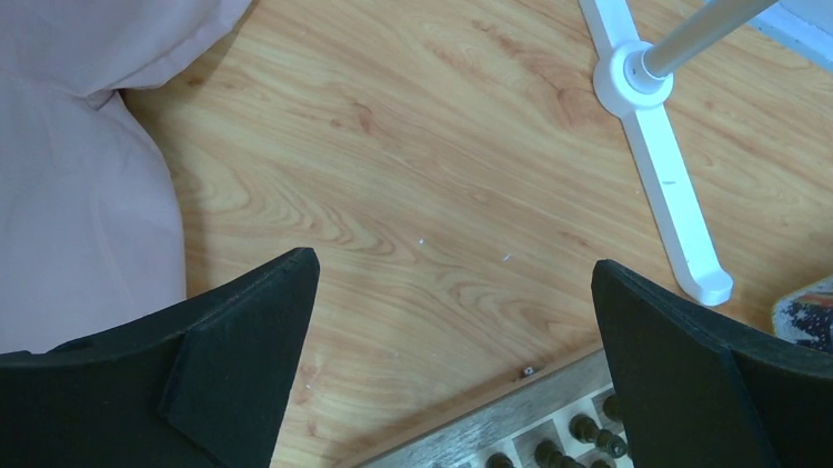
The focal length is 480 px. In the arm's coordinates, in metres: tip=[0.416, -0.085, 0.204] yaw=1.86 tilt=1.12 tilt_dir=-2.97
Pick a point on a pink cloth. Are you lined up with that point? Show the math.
Pink cloth: at (104, 7)
Where the gripper would land if lowered straight down: (385, 294)
Error right in the image ≈ -0.177 m
Error up in the image ≈ 0.155 m
Image right, in the arm's axes = (cos(yaw), sin(yaw)) = (cos(1.86), sin(1.86)) = (-0.285, 0.958)
Image up, in the arm's axes = (-sin(yaw), cos(yaw)) = (-0.958, -0.285)
Move = error right × image right + error up × image up = -0.177 × (-0.285, 0.958) + 0.155 × (-0.958, -0.285) = (-0.098, -0.214) m
New position = tip + move = (0.416, -0.085) + (-0.098, -0.214) = (0.318, -0.299) m
Length of the move = √((-0.098)² + (-0.214)²) = 0.235 m
Lined up (within 0.02 m)? 0.235 ≥ 0.02, so no
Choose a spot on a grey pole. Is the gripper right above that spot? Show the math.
Grey pole: at (729, 6)
Where the gripper would land if lowered straight down: (385, 294)
Error right in the image ≈ 0.178 m
Error up in the image ≈ 0.166 m
Image right, in the arm's axes = (cos(yaw), sin(yaw)) = (cos(1.86), sin(1.86)) = (-0.285, 0.958)
Image up, in the arm's axes = (-sin(yaw), cos(yaw)) = (-0.958, -0.285)
Move = error right × image right + error up × image up = 0.178 × (-0.285, 0.958) + 0.166 × (-0.958, -0.285) = (-0.210, 0.123) m
New position = tip + move = (0.416, -0.085) + (-0.210, 0.123) = (0.206, 0.038) m
Length of the move = √((-0.210)² + 0.123²) = 0.243 m
Lined up (within 0.02 m)? 0.243 ≥ 0.02, so no
